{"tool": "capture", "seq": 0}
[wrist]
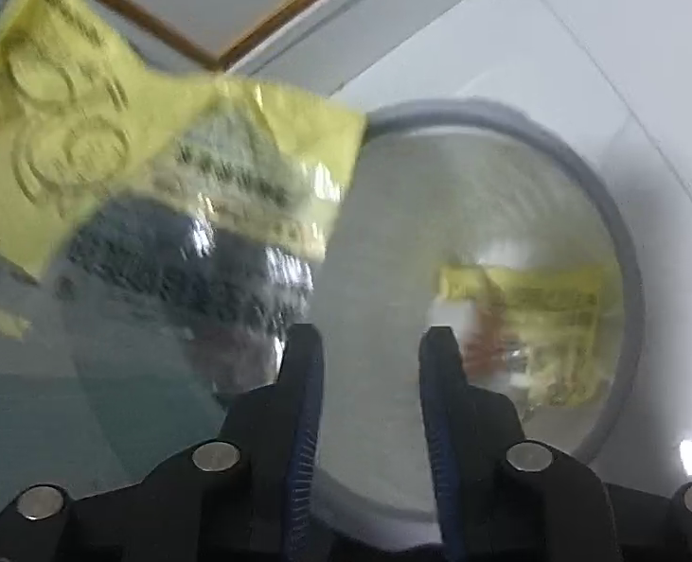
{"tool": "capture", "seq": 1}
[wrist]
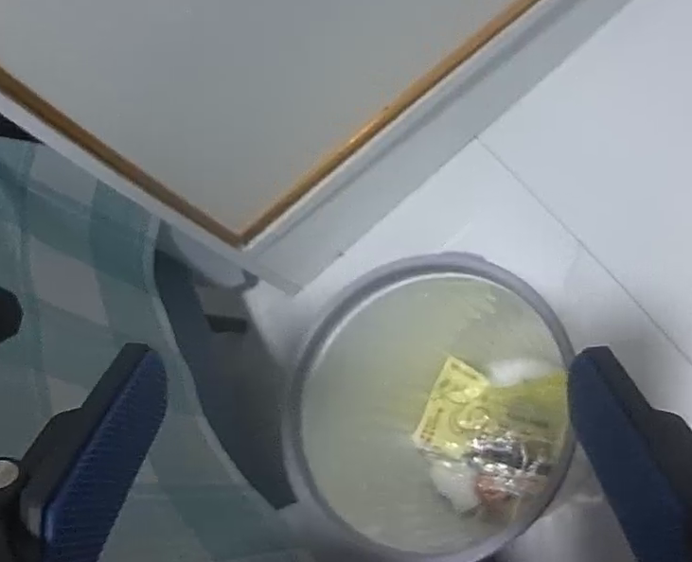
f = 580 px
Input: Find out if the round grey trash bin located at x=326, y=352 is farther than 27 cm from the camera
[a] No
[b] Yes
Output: b
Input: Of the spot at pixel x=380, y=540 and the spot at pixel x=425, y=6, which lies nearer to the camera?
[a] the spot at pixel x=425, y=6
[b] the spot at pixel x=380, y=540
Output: b
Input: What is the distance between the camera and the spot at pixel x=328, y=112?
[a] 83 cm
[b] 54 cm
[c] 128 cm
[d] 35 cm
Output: b
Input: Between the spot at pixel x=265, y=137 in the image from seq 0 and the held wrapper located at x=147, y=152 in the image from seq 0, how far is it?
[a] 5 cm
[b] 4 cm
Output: b
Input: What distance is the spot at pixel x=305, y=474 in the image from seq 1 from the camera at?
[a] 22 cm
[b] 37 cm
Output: b
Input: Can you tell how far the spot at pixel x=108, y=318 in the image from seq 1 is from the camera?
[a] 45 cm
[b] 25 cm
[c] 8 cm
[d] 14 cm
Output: a
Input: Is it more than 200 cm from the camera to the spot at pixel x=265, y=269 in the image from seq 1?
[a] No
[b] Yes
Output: a
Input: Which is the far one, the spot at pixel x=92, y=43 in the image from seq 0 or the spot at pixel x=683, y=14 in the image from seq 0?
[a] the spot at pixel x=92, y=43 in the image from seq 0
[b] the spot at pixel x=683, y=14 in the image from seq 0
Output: b
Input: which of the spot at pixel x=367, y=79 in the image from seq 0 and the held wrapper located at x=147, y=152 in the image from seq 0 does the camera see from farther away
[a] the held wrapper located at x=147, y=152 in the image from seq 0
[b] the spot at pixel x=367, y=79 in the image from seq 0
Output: b
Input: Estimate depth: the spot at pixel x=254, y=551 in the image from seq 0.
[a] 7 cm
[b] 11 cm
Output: a
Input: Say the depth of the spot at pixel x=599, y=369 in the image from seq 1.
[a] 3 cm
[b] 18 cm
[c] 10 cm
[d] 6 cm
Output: c
